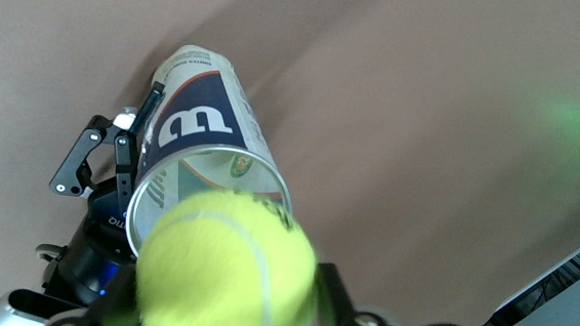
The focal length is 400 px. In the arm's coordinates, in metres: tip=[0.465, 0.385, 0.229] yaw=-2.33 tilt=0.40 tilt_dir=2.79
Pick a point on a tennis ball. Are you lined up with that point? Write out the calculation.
Tennis ball: pixel (223, 284)
Where the gripper would land: (228, 278)
Offset right in the image ≈ -0.004 m
Offset up in the image ≈ 0.026 m
Image right, in the arm's axes = (cos(yaw), sin(yaw)) = (cos(-2.33), sin(-2.33)) = (-0.688, -0.725)
Image up, in the arm's axes = (-sin(yaw), cos(yaw)) = (0.725, -0.688)
Move = offset right × image right + offset up × image up = -0.004 × (-0.688, -0.725) + 0.026 × (0.725, -0.688) = (0.022, -0.015) m
New position = tip + move = (0.465, 0.385) + (0.022, -0.015) = (0.487, 0.370) m
Length of the move = √(0.022² + (-0.015)²) = 0.027 m
Lined up (within 0.02 m)? 0.027 ≥ 0.02, so no
